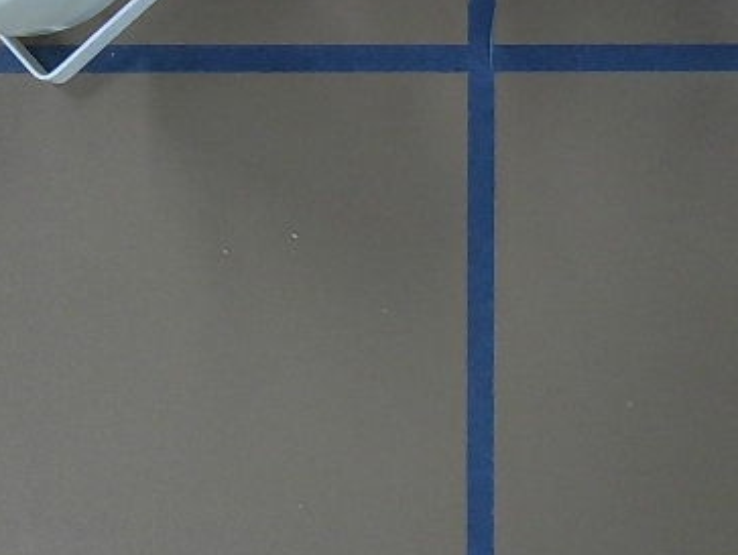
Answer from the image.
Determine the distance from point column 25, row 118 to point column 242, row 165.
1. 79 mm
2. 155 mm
1. 79 mm
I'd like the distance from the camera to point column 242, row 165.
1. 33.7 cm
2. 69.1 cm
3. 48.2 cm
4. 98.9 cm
1. 33.7 cm
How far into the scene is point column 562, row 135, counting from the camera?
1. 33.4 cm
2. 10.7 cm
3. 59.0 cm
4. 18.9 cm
1. 33.4 cm
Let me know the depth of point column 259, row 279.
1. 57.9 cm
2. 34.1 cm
2. 34.1 cm
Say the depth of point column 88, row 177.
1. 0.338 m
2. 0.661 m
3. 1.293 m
1. 0.338 m
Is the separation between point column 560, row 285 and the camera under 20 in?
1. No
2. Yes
2. Yes
